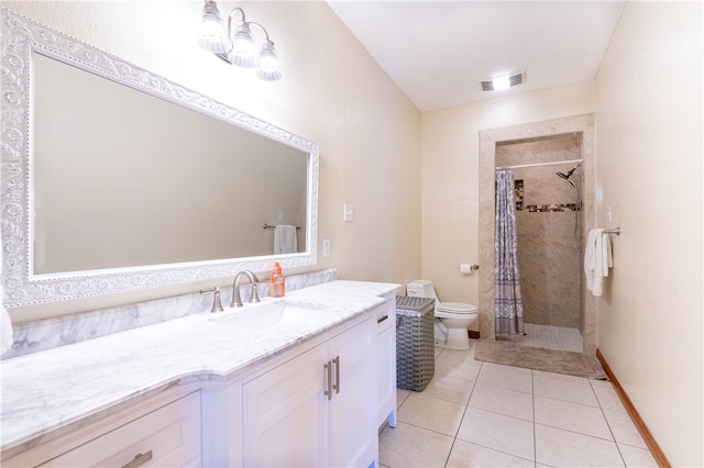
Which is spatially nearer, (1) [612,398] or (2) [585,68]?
(1) [612,398]

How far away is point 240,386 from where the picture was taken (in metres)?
0.76

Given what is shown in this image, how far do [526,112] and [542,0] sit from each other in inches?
51.6

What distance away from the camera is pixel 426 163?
3.61 meters

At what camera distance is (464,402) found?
81.6 inches

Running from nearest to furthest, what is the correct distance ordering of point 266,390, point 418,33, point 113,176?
point 266,390 → point 113,176 → point 418,33

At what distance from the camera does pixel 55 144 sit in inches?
34.6

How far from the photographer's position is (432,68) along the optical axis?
107 inches

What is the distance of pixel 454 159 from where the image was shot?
345 centimetres

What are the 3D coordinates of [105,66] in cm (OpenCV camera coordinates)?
(-75, -51, 97)

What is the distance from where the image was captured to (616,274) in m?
2.20

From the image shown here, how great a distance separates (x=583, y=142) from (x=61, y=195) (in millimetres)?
3640

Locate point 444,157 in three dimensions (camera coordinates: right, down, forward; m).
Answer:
(1.03, -0.84, 3.51)

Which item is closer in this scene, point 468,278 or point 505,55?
point 505,55

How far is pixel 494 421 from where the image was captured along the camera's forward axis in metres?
1.87

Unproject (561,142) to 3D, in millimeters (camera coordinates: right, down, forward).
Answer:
(2461, -1079, 3729)

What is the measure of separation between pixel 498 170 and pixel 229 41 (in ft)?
9.58

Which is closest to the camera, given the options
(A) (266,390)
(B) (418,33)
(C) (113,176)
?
(A) (266,390)

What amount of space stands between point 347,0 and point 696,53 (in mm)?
1733

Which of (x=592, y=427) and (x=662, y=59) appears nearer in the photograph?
(x=662, y=59)

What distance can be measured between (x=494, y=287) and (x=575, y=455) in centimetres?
178

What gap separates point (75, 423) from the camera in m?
0.52

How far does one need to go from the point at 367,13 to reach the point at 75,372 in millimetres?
2355
